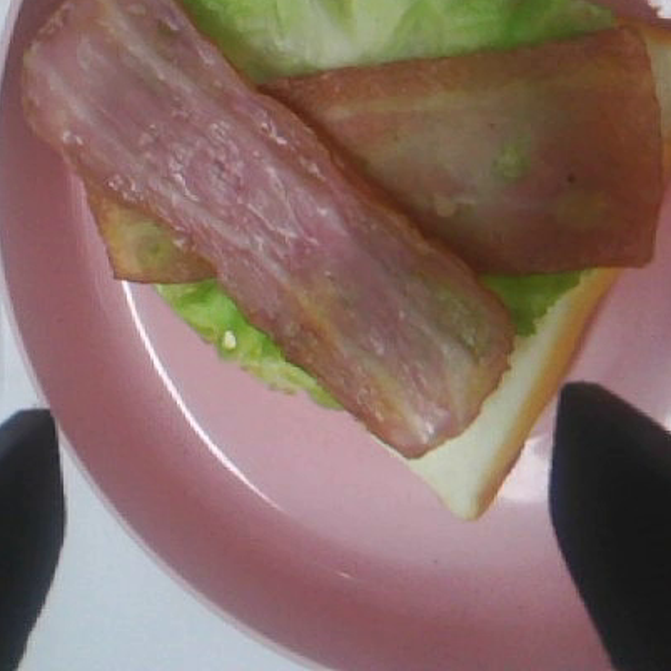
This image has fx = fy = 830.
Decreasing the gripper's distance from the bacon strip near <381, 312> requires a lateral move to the right.
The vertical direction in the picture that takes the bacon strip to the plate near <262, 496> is down.
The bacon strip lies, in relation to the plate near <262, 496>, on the right side of it in the image.
